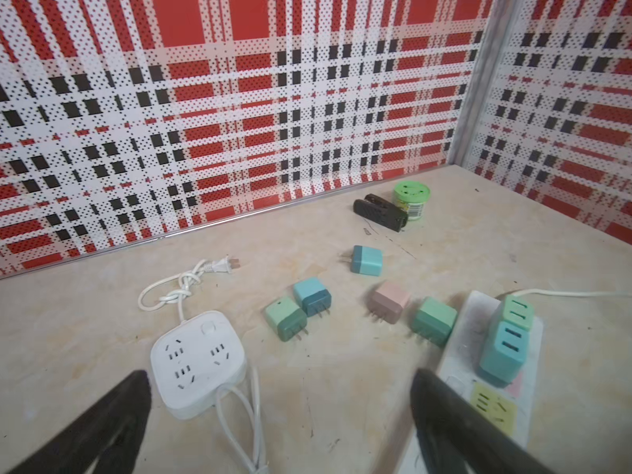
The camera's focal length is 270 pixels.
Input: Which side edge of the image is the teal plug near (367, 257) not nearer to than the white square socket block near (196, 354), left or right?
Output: left
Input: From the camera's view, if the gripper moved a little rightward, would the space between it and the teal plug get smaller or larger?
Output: smaller
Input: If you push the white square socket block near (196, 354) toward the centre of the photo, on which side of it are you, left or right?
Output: left
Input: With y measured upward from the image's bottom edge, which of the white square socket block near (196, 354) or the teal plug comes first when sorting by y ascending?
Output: the white square socket block
